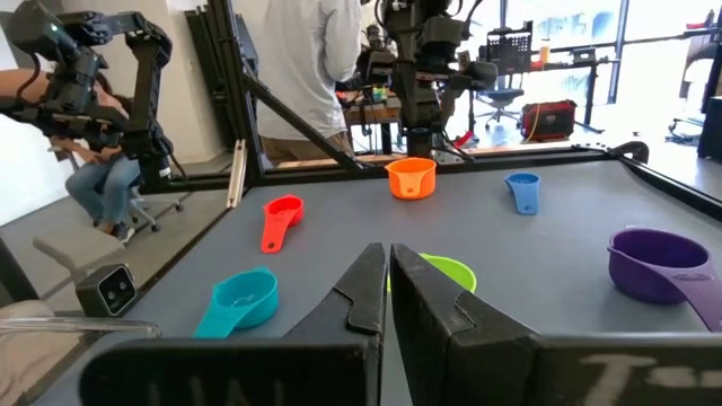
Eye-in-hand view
To get the blue measuring cup at (231, 310) over to the smooth orange cup at (412, 170), would it have to move closer to the camera or farther from the camera?
Farther
If the smooth orange cup at (412, 170) stays put, which way does the blue measuring cup at (231, 310) go to reach it, right or left?
Right
Is the smooth orange cup at (412, 170) less than 0.04 meters in width?
No
In the image, should the smooth orange cup at (412, 170) move up or down to reach the blue measuring cup at (231, 310)?
Down
